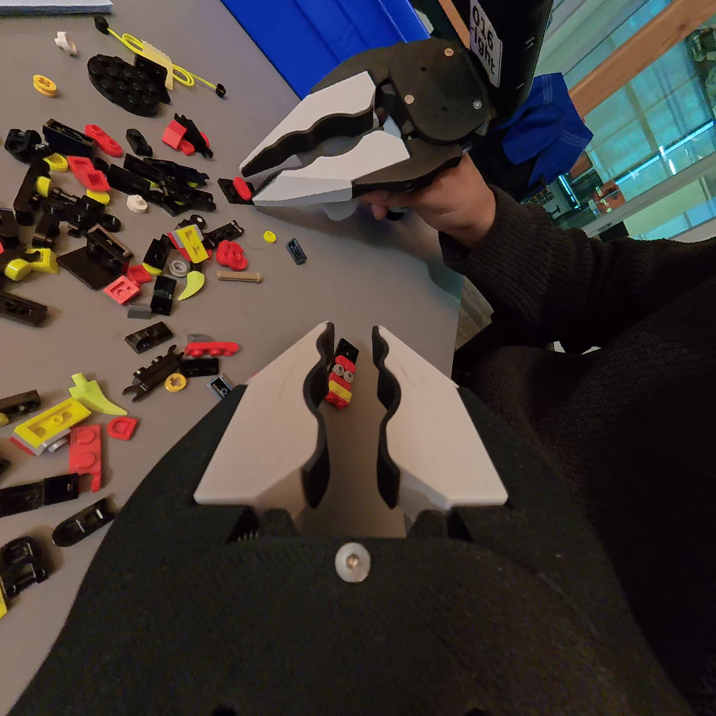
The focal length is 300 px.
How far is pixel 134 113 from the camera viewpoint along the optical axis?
0.169 meters

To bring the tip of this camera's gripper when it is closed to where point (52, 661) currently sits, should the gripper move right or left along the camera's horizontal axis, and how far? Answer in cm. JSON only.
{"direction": "left", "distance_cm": 4.4}

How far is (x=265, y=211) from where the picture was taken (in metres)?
0.210

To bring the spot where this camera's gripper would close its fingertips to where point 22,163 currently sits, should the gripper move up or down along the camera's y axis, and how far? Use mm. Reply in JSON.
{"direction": "up", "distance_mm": 66}

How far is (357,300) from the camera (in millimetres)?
243

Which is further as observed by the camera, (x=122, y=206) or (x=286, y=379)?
(x=122, y=206)

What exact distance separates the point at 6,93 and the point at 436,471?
9.05 inches

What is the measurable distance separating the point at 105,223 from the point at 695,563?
31.8 centimetres

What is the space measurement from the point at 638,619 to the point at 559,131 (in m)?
2.593

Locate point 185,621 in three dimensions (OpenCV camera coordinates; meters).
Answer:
(-0.025, 0.038, 0.044)

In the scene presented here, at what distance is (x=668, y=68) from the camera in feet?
13.248

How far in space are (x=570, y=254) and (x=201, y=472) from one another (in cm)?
38.5

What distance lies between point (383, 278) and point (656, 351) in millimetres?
214

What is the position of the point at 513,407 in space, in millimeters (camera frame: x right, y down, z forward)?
(129, 41, 250)

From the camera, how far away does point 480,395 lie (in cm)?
27.5

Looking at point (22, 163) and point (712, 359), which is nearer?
point (22, 163)

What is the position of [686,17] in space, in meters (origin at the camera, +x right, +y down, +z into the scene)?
(1.793, -1.860, 1.640)

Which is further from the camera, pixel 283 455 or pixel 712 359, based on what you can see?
pixel 712 359

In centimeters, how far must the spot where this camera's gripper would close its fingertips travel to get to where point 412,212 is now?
31.0

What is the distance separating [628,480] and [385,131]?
0.276m

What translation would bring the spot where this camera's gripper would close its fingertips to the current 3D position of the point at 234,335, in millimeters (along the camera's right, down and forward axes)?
(-66, 3, 6)

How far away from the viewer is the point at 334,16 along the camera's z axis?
25.2 cm

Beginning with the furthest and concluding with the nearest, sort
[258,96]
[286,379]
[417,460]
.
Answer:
[258,96] > [286,379] > [417,460]

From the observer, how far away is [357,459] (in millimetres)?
181

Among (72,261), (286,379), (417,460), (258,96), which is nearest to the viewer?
(417,460)

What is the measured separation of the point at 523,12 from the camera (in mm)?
139

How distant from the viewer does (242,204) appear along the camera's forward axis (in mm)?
198
